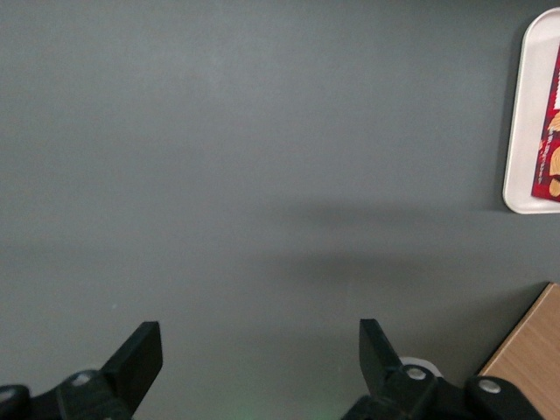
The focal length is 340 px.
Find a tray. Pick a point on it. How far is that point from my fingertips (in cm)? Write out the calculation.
Where the fingertips would meet: pixel (257, 323), depth ≈ 16.3 cm
Tray: pixel (541, 39), depth ≈ 43.7 cm
Forward = object depth - fingertip depth = 43.7 - 16.3 = 27.4 cm
Right of the fingertips ≈ 34.5 cm
Down from the fingertips ≈ -27.8 cm
Distance = sqrt(forward^2 + right^2 + down^2) = sqrt(27.4^2 + 34.5^2 + (-27.8)^2) = 52.1 cm
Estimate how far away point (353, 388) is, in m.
0.59
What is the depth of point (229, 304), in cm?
54.6
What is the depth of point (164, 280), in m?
0.54
